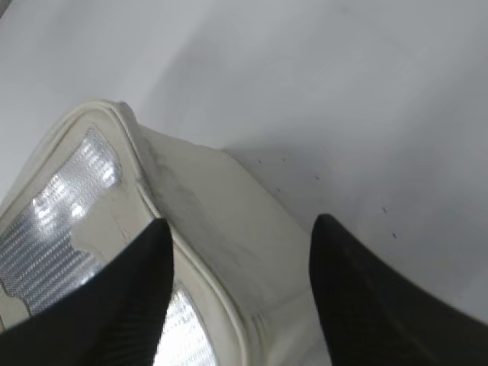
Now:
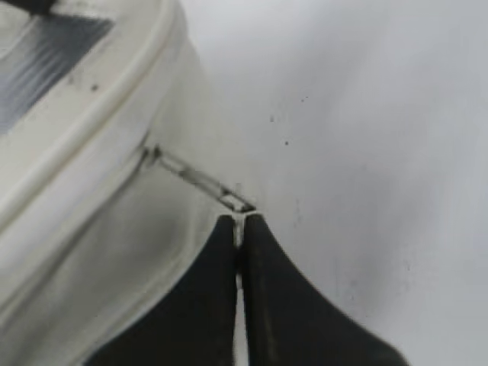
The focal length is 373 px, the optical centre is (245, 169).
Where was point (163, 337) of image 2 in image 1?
on the gripper
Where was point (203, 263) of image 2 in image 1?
on the gripper
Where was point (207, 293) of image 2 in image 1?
on the gripper
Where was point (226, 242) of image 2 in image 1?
on the gripper
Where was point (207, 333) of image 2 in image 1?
on the gripper
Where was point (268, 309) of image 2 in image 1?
on the gripper
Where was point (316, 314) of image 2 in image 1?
on the gripper
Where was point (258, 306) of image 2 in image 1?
on the gripper
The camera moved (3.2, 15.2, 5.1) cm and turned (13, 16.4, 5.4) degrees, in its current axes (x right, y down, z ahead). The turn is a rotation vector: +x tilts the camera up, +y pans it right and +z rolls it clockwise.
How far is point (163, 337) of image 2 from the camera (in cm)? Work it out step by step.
Same point in image 1: it moves with the camera, so can't triangulate
Estimated depth ≈ 6.2 cm
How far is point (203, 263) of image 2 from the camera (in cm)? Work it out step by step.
Same point in image 1: it moves with the camera, so can't triangulate
Estimated depth ≈ 8.9 cm
